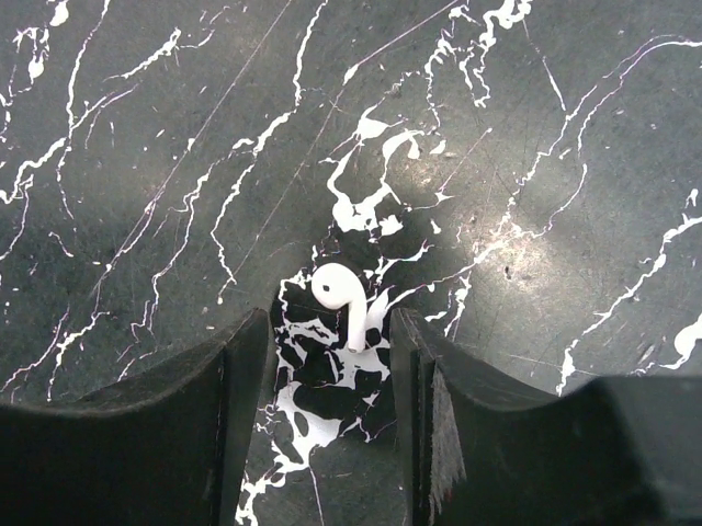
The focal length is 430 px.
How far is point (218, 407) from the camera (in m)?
0.087
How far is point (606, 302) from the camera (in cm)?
14.3
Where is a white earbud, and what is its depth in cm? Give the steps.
Location: (337, 287)
Edges: (322, 266), (364, 330)
Size in the image = √((364 - 322)² + (330 - 266)²) = 77 px
Physical size ≈ 2.8 cm
Depth = focal length × physical size / size in the image = 430 × 2.8 / 77 = 15.6 cm
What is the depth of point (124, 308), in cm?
16.9
